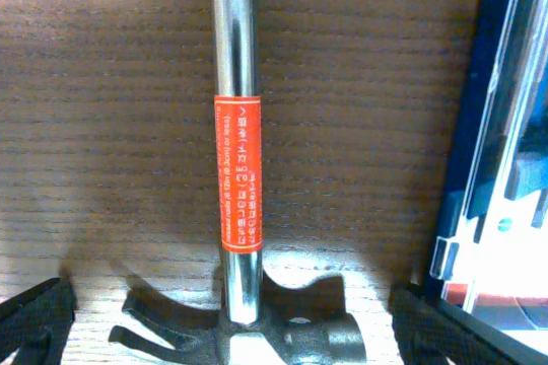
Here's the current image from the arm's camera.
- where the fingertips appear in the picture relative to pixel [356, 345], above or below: above
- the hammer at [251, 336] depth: 8 cm
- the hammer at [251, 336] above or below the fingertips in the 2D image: below
